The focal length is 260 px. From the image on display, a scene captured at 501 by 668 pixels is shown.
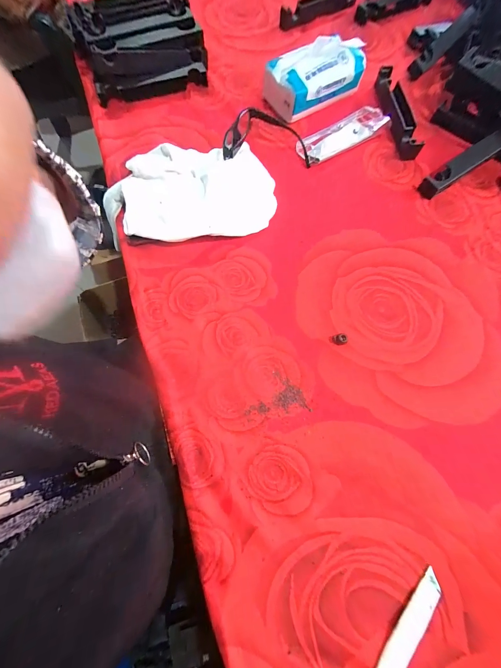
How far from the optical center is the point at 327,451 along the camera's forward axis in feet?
1.00

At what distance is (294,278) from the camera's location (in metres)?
0.38

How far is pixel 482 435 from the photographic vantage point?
1.013 ft

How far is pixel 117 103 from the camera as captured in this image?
47.5 centimetres

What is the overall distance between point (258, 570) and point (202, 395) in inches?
7.39

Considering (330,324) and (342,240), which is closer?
(330,324)

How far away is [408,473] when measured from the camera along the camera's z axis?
0.30 meters

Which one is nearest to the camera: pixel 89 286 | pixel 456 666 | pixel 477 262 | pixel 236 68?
pixel 456 666

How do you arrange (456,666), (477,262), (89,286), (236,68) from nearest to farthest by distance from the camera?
(456,666), (477,262), (236,68), (89,286)

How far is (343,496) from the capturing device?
290 millimetres

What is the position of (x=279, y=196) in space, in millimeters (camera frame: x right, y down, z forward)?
(46, -217, 408)

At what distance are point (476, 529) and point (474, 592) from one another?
0.06 m

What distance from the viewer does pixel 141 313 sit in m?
0.35

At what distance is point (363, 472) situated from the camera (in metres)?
0.30

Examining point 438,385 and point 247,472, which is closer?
point 247,472

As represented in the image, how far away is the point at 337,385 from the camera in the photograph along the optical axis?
1.087 ft

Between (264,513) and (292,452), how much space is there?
2.73 inches

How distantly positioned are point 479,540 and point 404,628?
0.387ft

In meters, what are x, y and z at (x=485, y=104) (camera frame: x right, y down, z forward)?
(0.381, -0.372, 0.419)

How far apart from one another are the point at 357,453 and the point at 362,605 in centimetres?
14.0

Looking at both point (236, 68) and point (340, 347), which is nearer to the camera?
point (340, 347)

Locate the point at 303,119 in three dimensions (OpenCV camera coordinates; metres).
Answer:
(0.095, -0.385, 0.463)

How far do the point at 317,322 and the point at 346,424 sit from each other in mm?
136
